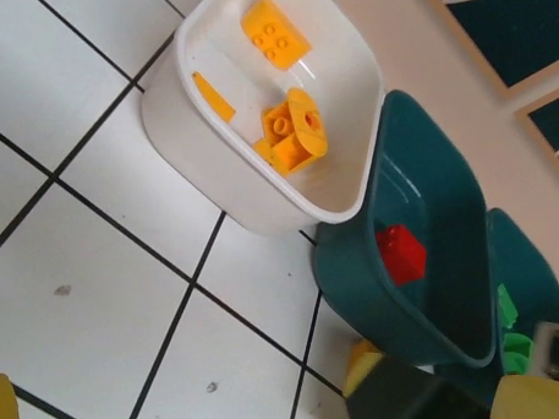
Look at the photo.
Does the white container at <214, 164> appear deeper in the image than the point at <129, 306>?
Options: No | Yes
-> Yes
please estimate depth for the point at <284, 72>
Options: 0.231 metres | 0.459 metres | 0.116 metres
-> 0.459 metres
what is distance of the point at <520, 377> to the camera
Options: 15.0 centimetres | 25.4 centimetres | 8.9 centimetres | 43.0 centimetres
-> 8.9 centimetres
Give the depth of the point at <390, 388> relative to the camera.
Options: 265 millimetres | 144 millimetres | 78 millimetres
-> 265 millimetres
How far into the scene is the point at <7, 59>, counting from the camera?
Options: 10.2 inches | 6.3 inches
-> 10.2 inches
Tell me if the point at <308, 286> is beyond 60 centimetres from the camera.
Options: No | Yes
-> No
